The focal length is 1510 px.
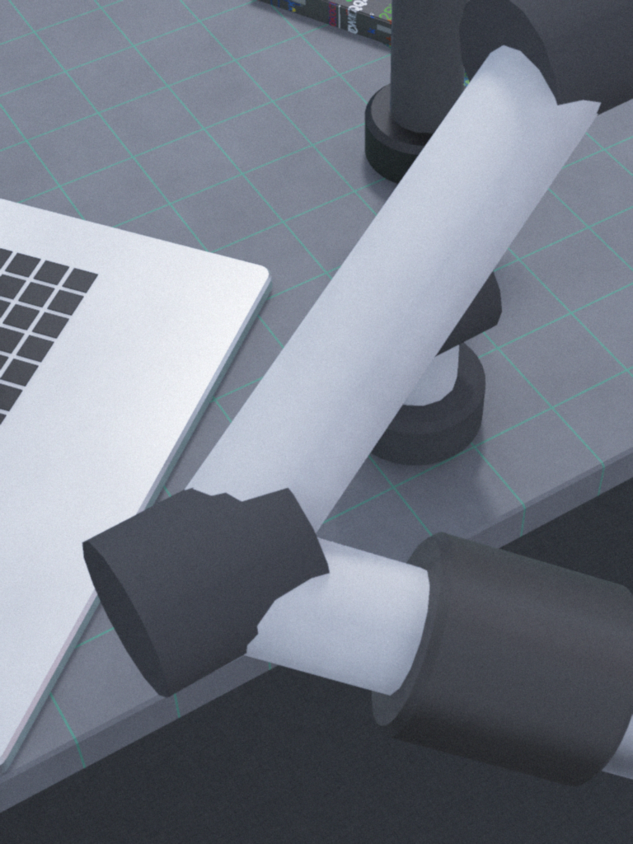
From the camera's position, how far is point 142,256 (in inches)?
35.51

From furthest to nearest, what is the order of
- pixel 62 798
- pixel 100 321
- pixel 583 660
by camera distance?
pixel 62 798
pixel 100 321
pixel 583 660

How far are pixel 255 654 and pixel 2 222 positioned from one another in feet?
1.65

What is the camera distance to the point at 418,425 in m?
0.79

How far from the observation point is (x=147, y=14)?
3.517 ft

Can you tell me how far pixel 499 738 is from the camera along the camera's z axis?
0.49 m

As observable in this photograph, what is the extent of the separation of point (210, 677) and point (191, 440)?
0.476 ft

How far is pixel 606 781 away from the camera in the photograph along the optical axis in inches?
63.91

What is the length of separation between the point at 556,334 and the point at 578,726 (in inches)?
16.37

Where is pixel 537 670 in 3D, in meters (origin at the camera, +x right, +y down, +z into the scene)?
(0.071, 0.079, 0.482)

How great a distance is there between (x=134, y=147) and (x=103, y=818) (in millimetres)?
876

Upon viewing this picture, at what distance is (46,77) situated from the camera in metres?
1.03

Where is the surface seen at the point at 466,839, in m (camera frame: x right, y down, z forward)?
(0.158, 0.438, 1.586)

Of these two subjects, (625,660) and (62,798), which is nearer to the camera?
(625,660)

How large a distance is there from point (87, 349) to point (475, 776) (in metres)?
0.93

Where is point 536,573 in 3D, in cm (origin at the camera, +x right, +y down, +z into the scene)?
(7.3, 5.0, 50.1)

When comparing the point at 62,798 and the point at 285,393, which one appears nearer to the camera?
the point at 285,393

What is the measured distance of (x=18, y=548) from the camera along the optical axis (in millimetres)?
771

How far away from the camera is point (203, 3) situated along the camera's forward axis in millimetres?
1078

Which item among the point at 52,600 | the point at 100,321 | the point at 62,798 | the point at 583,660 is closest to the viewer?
the point at 583,660

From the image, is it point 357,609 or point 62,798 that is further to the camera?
point 62,798

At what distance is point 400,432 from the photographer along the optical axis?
789mm

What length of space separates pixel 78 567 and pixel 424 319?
0.32 meters
